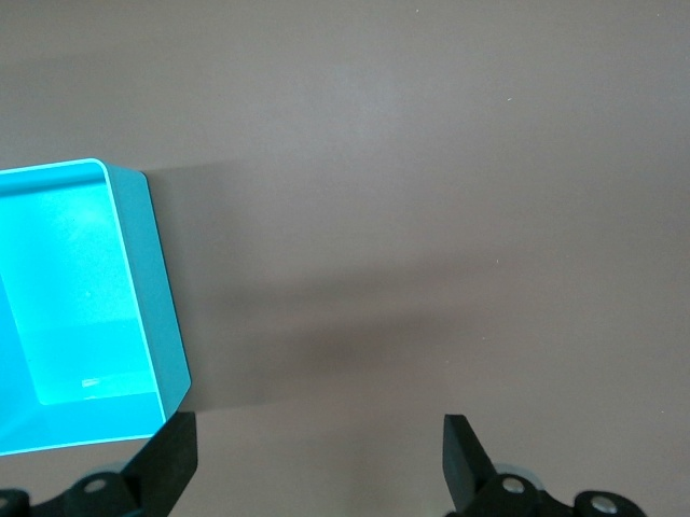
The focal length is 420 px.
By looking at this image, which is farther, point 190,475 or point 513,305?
point 513,305

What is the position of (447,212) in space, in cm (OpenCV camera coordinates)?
(13.1, -6.6, 55.0)

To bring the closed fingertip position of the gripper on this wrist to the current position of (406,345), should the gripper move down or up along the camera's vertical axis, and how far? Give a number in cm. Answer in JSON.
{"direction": "down", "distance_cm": 5.3}

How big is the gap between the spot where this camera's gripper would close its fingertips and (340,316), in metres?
0.413

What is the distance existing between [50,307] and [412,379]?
507 millimetres

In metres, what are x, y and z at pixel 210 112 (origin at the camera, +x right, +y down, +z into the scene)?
(-0.174, -0.190, 0.524)

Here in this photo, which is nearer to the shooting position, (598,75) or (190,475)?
(190,475)

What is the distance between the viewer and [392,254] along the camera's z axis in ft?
1.840

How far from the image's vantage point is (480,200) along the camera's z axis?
1.795 feet

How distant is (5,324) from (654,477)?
95.4cm

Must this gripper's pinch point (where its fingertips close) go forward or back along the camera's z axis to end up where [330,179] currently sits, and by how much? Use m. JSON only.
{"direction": "forward", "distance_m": 0.376}

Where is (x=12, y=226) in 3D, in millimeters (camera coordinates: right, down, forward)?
(-433, -47, 534)

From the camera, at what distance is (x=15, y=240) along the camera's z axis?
53.9 cm

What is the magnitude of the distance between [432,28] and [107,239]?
19.24 inches

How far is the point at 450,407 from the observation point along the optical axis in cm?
60.3

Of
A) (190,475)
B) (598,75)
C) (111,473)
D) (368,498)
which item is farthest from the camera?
(368,498)

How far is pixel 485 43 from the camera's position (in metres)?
0.510

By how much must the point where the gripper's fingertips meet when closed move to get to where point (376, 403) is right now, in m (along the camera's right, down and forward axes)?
(0.051, 0.140, 0.438)

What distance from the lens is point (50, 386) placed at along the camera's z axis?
0.579m

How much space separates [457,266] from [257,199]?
0.281 meters

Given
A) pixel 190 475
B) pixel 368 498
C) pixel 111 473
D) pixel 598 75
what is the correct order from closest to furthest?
pixel 111 473, pixel 190 475, pixel 598 75, pixel 368 498

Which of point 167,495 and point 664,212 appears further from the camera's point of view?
point 664,212

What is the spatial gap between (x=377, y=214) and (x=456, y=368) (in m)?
0.247

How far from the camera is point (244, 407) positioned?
60.3 cm

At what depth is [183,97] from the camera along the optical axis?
1.710ft

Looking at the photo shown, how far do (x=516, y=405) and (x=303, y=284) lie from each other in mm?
356

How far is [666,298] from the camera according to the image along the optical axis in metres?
0.574
